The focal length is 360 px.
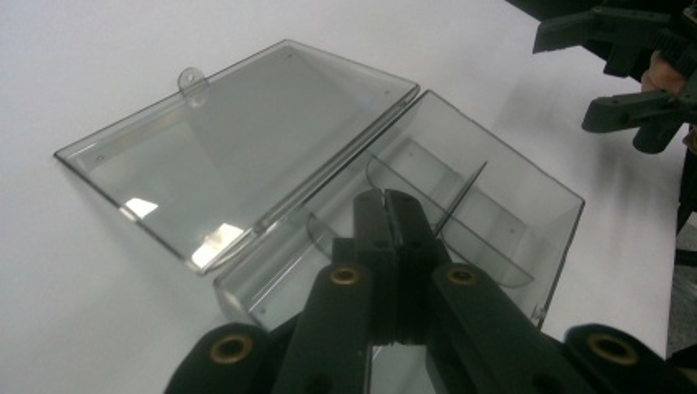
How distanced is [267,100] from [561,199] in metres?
0.21

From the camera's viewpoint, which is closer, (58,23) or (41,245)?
(41,245)

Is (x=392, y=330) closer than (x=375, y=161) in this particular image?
Yes

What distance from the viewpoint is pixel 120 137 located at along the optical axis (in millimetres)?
209

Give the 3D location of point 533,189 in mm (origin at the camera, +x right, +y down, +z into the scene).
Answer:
(121, -5, 233)

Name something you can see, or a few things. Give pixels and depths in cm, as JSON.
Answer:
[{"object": "box", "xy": [495, 204], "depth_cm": 25.8}, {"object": "lid", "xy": [239, 138], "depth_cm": 23.1}]

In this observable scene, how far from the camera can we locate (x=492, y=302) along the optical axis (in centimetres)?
6.3

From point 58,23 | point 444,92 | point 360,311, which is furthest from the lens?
point 444,92

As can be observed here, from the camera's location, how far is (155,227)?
187 millimetres

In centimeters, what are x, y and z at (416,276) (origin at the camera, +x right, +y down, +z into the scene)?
(1.5, 1.8, 7.9)

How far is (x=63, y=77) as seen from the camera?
219 mm

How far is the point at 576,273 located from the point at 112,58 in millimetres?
350

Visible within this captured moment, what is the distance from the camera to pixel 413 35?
0.35 metres

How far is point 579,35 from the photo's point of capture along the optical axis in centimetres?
27.5

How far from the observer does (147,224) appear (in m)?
0.19

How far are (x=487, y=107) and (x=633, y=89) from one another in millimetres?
239

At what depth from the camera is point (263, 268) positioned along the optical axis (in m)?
0.19

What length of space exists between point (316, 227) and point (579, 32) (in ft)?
0.84
